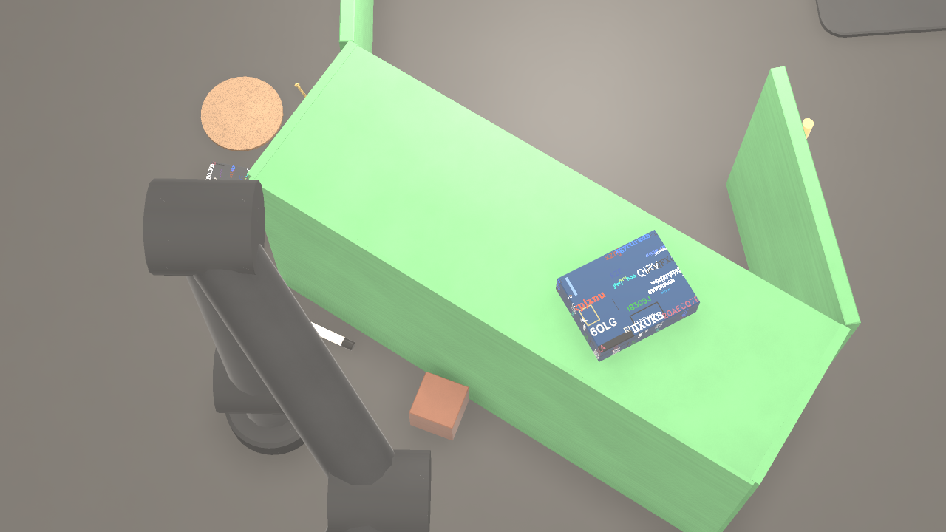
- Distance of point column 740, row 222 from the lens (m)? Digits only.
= 1.62
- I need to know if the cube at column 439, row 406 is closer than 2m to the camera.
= Yes
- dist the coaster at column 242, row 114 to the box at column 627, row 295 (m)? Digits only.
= 0.58
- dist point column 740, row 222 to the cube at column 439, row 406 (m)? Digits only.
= 0.38
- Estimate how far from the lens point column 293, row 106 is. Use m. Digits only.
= 1.69
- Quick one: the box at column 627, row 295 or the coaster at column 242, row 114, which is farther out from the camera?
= coaster
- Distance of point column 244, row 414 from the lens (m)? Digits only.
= 1.52
